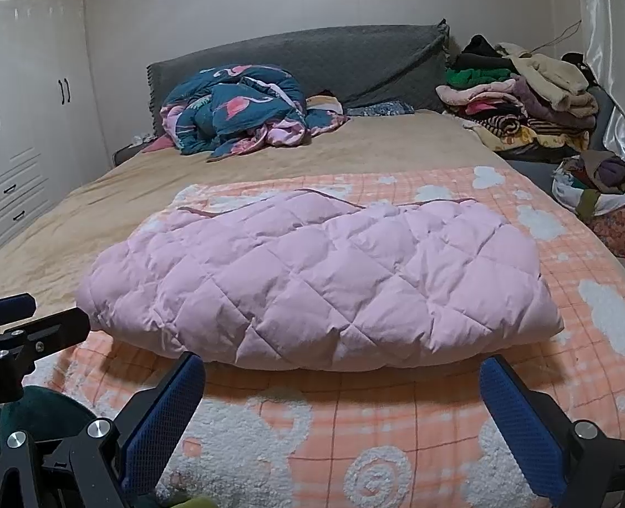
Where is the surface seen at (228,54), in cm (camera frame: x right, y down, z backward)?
(-63.1, -142.3, -209.1)

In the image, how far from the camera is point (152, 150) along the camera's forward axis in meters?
1.964

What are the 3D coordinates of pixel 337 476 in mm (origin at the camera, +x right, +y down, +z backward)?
(19, 208, -270)

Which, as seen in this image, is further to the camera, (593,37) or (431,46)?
(431,46)

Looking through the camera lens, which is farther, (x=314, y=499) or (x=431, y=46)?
(x=431, y=46)

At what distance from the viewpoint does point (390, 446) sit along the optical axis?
281 mm

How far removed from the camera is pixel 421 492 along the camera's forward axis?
247 mm

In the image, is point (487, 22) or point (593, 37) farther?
point (487, 22)

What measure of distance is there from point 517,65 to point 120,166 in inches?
93.61

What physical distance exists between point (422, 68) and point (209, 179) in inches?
64.83

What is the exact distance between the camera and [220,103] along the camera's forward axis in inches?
56.27

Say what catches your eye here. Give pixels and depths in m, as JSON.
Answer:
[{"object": "pink quilted padded garment", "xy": [322, 282], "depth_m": 0.336}, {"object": "orange checked blanket", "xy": [456, 452], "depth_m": 0.261}, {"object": "crumpled blue flamingo duvet", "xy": [239, 113], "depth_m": 1.397}]

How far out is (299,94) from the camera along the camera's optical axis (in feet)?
5.506

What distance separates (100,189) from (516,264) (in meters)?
1.622

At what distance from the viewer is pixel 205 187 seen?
39.48 inches

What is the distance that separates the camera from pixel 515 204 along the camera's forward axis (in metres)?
0.653

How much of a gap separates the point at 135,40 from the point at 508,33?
295.4 centimetres

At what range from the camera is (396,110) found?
193.2cm
